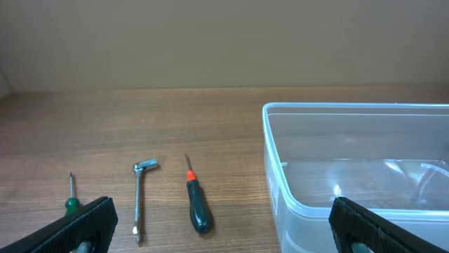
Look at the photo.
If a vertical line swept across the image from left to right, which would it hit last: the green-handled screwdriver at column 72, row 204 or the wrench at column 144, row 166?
The wrench.
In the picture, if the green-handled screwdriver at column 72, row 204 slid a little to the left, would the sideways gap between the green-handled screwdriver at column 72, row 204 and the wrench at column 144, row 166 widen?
Yes.
